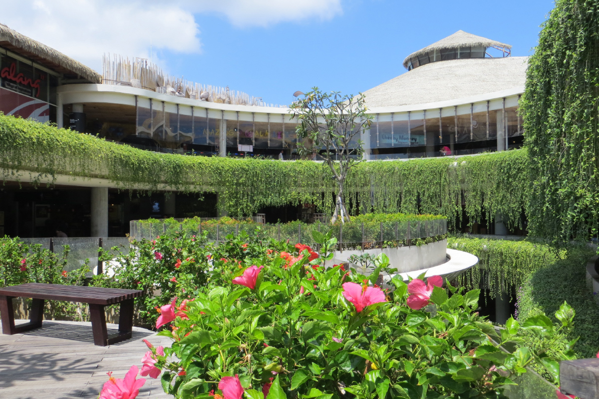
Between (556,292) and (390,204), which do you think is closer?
(556,292)

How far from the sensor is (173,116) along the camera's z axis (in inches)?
855

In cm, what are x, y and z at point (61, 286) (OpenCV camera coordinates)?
(-296, 108, 517)

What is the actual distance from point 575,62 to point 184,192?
58.0 feet

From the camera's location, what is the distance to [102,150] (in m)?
15.9

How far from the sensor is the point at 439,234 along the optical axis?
1507cm

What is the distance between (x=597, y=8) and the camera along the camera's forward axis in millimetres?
7230

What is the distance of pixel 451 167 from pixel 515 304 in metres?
9.85

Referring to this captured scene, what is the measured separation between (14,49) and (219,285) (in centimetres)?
1744

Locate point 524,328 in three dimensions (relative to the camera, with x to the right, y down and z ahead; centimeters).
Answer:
(70, 40, 130)

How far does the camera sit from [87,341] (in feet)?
15.4

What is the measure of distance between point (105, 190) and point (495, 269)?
56.7ft

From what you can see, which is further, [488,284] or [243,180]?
[243,180]

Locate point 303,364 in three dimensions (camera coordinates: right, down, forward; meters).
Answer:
(0.01, 0.55, 1.38)

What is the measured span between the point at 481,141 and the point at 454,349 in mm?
27470

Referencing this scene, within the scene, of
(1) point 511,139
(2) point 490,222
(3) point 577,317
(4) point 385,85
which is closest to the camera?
(3) point 577,317

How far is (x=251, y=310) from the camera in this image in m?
1.41

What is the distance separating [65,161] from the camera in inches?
574

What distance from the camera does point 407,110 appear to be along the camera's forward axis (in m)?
24.5

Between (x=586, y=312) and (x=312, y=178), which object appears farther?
(x=312, y=178)

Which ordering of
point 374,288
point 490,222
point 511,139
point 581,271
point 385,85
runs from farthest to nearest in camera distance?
point 385,85
point 511,139
point 490,222
point 581,271
point 374,288

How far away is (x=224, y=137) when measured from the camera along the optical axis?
23.8 metres

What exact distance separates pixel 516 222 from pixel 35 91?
72.1ft
